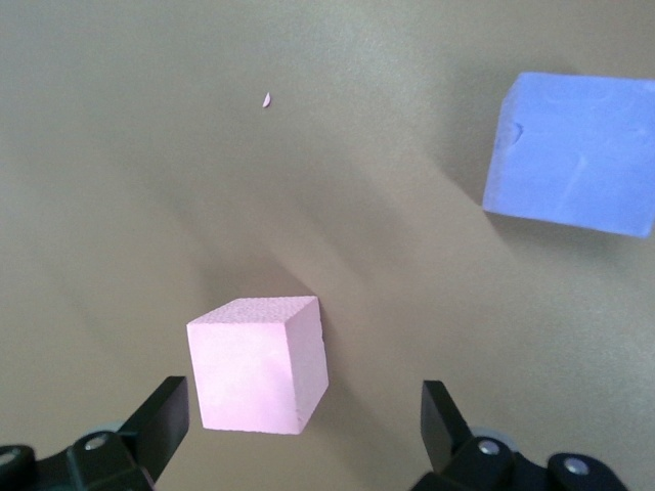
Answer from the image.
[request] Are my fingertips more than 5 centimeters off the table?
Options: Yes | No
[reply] Yes
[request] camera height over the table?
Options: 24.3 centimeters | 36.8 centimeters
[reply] 24.3 centimeters
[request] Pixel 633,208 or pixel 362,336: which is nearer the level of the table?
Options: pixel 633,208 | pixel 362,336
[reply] pixel 362,336
